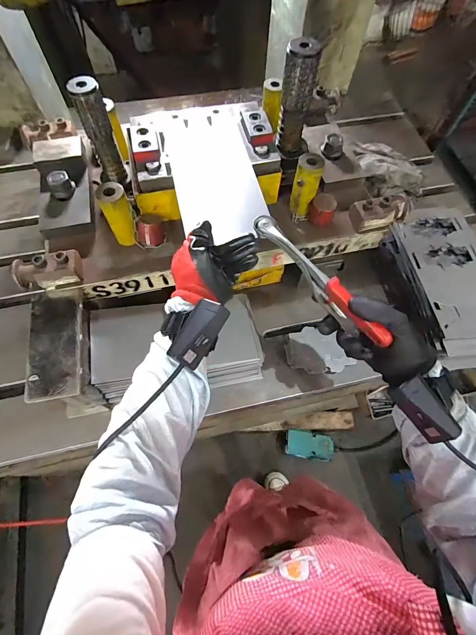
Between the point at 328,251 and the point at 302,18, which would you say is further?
the point at 302,18

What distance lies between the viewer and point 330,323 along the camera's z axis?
38.5 cm

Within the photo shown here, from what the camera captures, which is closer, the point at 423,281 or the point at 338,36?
the point at 423,281

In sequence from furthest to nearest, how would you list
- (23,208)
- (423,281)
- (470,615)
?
(23,208)
(423,281)
(470,615)

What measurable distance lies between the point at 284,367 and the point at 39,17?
180.0cm

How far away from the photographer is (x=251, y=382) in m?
0.554

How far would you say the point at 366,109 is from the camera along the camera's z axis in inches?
38.71

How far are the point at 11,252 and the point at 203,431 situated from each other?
0.895m

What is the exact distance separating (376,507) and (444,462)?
4.177 ft

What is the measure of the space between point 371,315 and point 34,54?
1.084m

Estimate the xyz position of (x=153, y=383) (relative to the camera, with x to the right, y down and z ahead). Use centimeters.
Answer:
(-8.6, 6.7, 32.2)

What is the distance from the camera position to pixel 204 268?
36.9cm

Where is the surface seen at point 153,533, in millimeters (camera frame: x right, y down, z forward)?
(-72, 185, 272)

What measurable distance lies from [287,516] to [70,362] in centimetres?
39.5

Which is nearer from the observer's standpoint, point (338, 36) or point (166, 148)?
point (166, 148)

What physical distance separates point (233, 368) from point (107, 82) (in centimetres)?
235.6

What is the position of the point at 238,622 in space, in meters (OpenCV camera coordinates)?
(0.000, 0.207, 0.216)

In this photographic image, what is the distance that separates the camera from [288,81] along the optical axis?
46.0 centimetres

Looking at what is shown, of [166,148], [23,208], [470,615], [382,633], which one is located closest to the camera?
[382,633]

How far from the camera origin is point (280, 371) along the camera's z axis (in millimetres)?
566

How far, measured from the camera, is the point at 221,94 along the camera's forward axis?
4.246 feet

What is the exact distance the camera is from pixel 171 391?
320 mm

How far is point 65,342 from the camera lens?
0.450 m
